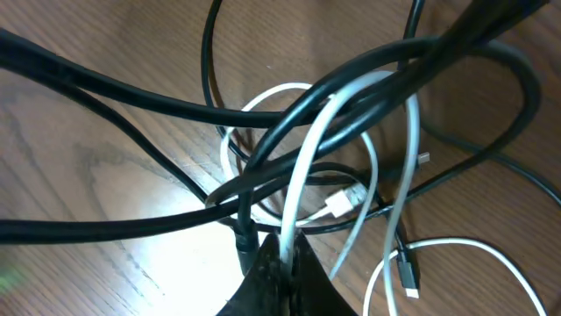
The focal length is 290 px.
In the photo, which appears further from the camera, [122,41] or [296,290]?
[122,41]

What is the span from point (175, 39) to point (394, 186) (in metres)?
0.179

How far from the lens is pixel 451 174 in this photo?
17.6cm

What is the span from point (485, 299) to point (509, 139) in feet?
0.328

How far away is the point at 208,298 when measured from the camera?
0.197 metres

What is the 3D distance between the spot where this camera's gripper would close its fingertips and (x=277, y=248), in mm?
12

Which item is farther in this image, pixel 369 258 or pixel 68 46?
pixel 68 46

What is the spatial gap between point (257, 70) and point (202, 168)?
0.077m

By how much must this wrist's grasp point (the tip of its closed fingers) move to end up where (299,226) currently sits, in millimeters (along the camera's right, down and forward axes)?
(14, 11, 94)

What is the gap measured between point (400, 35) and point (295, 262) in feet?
0.549

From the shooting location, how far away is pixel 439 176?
177 millimetres

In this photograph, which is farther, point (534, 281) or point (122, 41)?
point (122, 41)

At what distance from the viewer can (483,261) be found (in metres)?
0.175

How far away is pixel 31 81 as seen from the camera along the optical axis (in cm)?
21.5

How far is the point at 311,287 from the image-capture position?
0.200 ft

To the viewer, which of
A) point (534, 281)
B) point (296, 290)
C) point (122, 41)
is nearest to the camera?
point (296, 290)

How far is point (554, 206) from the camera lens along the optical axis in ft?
0.558

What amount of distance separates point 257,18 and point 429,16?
11.2 cm

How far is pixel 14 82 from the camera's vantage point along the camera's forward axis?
21.7cm

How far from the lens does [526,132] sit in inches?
6.77

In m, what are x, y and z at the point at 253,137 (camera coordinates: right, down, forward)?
(-0.016, -0.013, 0.193)

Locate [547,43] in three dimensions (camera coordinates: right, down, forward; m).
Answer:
(0.163, -0.068, 0.171)

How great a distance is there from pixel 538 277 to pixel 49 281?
1.098 ft

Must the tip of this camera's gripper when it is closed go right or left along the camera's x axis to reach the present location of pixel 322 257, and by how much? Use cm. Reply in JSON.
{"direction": "right", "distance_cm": 2.9}

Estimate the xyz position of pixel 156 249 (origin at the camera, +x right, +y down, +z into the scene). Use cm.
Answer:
(-8.7, 6.6, 20.2)

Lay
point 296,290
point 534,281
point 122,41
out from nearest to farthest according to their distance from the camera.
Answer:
point 296,290
point 534,281
point 122,41

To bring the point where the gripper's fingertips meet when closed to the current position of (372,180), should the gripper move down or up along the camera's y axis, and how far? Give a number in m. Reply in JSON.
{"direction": "up", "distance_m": 0.020}
